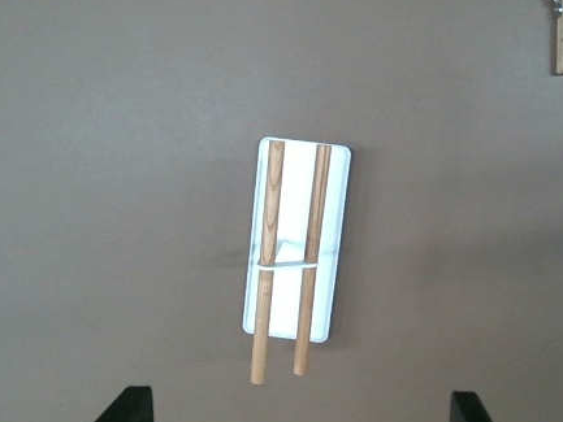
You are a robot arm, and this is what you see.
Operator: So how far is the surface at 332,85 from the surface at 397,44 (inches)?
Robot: 3.4in.
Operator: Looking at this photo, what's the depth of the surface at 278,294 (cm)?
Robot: 56.2cm.
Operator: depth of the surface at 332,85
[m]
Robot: 0.576m.
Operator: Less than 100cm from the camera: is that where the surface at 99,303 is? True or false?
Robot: True.
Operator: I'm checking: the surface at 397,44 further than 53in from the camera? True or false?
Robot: False.
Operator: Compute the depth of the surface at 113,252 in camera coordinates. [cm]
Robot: 63.6cm.
